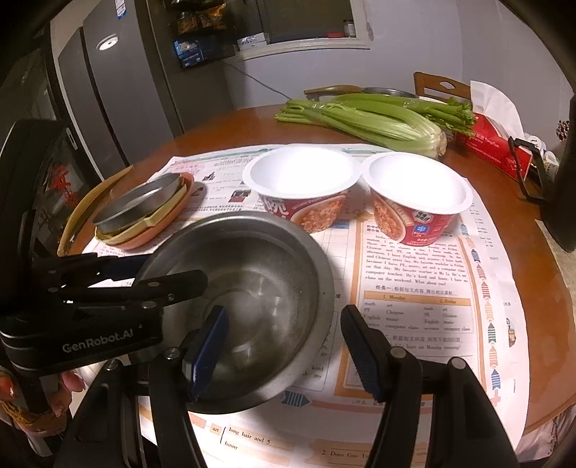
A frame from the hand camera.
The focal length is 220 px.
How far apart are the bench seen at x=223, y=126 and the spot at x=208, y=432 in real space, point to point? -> ~668mm
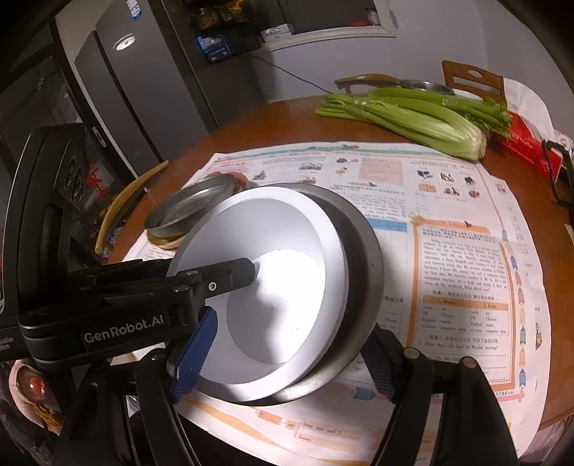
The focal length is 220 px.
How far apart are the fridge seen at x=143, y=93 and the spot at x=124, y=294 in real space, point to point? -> ~1249mm
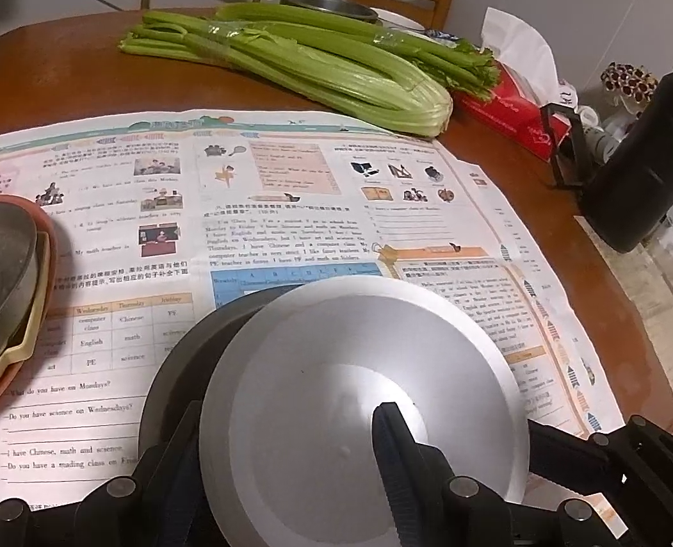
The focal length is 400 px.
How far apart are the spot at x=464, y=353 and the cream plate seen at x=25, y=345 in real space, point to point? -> ~172mm
